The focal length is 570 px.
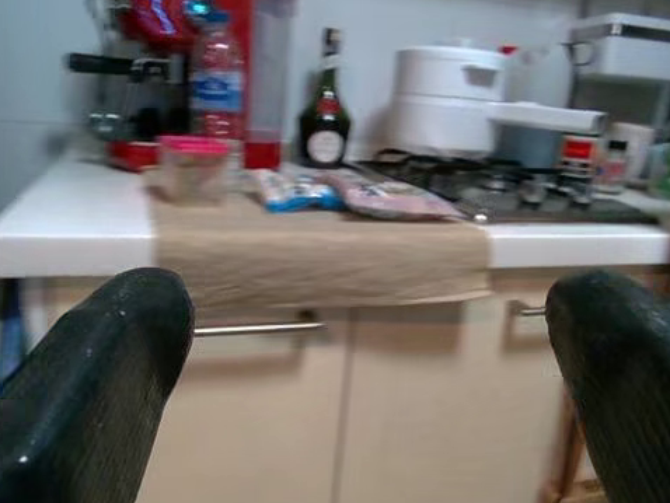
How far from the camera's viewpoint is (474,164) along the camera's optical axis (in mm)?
938

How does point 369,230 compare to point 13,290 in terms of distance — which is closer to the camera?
point 13,290

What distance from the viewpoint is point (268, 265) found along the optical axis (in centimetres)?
51.5

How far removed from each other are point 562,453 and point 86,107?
2.915 feet

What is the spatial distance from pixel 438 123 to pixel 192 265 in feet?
1.796

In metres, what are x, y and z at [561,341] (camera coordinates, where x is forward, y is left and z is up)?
(0.099, -0.039, -0.016)

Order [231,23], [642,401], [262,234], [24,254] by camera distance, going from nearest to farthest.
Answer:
[642,401]
[24,254]
[262,234]
[231,23]

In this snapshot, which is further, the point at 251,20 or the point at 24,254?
the point at 251,20

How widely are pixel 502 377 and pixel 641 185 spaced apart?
0.585 m

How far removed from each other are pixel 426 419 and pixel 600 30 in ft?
2.880

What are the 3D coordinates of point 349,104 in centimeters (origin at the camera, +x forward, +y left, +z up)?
(107.7, -2.8, 27.8)

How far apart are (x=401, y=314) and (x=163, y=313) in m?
0.531

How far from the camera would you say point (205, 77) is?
0.671 m

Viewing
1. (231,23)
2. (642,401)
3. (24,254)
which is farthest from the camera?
(231,23)

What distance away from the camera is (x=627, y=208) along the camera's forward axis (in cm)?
76.5

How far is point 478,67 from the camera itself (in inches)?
34.72

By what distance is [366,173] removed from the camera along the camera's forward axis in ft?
3.101

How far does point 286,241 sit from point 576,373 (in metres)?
0.438

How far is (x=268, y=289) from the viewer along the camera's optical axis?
0.524 m

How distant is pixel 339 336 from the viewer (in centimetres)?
58.9

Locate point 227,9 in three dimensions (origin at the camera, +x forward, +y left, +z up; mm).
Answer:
(772, 147, 333)

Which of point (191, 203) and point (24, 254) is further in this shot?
point (191, 203)

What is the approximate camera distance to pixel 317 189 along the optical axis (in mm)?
641
